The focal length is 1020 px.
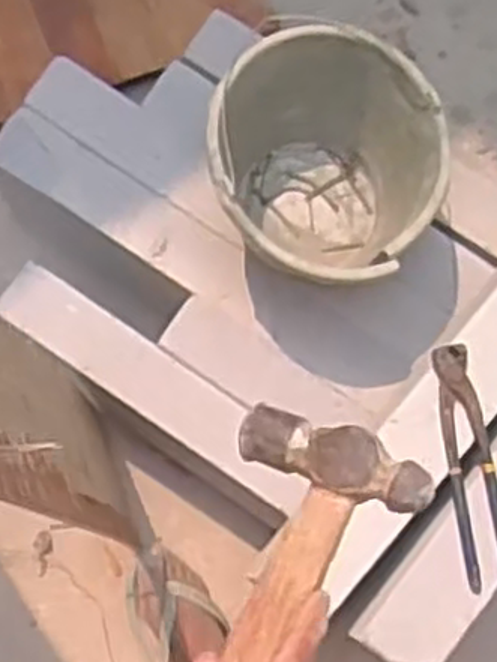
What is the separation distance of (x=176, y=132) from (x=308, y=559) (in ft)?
2.47

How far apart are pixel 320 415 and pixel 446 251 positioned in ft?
0.76

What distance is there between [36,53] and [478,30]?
2.000 ft

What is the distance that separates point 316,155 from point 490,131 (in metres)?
0.37

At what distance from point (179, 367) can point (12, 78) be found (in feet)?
1.65

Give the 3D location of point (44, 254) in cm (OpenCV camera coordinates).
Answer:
(-26.5, -9.8, 132.2)

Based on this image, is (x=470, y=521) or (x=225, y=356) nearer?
(x=470, y=521)

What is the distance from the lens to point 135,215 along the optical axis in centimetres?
118.6

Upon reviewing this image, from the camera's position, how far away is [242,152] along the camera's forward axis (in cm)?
117.6

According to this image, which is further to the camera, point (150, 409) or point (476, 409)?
point (150, 409)

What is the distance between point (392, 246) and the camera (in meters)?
1.03

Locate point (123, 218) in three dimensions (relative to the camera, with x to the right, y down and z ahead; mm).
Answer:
(-145, -129, 1187)

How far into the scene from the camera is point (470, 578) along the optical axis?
913 mm

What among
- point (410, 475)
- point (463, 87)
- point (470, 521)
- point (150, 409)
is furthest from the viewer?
point (463, 87)

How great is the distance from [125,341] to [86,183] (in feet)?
0.66

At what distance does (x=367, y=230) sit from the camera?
46.59 inches

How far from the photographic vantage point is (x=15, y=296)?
3.827ft

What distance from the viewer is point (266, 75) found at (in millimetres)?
1124

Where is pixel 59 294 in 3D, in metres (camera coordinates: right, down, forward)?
(-0.215, -0.040, 1.152)

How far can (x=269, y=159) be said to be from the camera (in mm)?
1193

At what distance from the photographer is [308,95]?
1.16m

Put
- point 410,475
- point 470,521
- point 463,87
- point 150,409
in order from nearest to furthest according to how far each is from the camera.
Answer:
1. point 410,475
2. point 470,521
3. point 150,409
4. point 463,87

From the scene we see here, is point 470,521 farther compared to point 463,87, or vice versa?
point 463,87
